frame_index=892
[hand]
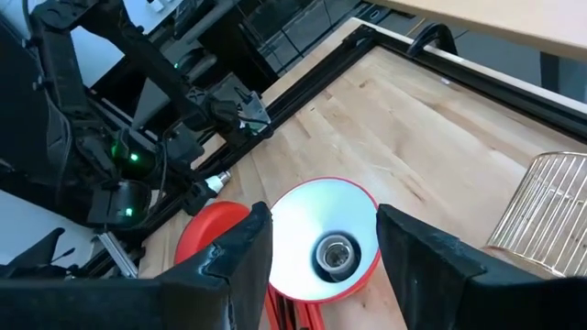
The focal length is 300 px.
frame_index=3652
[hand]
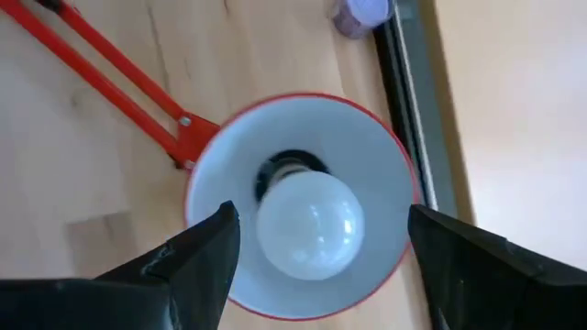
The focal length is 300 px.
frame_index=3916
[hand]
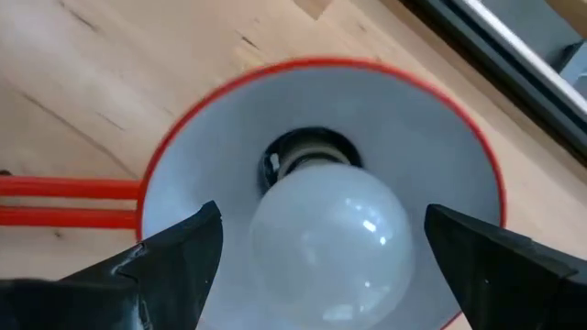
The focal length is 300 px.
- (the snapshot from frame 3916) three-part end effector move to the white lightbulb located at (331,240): right 0.000 m, down 0.002 m and back 0.012 m
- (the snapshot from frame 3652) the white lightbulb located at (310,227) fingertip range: 0.047 m
